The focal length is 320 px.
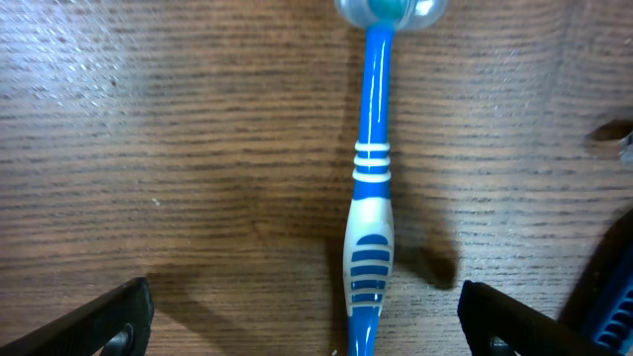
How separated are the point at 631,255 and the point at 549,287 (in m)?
0.023

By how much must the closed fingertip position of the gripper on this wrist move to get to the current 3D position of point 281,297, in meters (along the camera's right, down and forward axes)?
(-0.010, 0.003, 0.005)

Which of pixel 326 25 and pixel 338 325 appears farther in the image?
pixel 338 325

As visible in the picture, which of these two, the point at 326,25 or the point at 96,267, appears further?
the point at 96,267

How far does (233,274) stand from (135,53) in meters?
0.065

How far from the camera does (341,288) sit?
0.327ft

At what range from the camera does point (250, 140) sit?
0.082m

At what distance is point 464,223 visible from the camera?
93 mm

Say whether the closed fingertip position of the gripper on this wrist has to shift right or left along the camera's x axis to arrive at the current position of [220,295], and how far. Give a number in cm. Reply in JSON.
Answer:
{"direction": "left", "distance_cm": 2.9}

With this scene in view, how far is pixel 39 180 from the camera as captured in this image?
84 millimetres

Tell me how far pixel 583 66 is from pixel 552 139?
0.73 inches

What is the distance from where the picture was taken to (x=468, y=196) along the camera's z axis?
0.089 metres

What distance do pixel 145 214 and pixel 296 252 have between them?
4.3cm

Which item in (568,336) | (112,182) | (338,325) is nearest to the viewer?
(568,336)

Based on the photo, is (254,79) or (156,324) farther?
(156,324)

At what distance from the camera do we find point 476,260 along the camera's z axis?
0.098 m

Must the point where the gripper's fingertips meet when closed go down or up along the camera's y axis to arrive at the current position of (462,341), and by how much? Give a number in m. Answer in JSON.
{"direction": "down", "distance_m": 0.022}

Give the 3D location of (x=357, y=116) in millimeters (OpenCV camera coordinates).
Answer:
(11, -15, 81)

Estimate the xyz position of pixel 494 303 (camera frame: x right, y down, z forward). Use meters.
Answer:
(0.045, 0.031, 0.079)

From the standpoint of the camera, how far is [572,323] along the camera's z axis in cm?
10.9

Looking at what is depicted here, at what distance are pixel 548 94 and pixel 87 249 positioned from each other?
132mm

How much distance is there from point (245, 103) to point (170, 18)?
2.4cm

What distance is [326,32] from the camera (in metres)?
0.073

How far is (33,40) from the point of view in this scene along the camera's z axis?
72 millimetres

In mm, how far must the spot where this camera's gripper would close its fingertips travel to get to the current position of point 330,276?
8

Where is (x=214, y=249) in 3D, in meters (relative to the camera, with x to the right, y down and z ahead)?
(-0.029, 0.021, 0.093)

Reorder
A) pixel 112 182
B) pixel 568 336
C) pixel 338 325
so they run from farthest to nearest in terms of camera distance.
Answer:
pixel 338 325 > pixel 112 182 > pixel 568 336
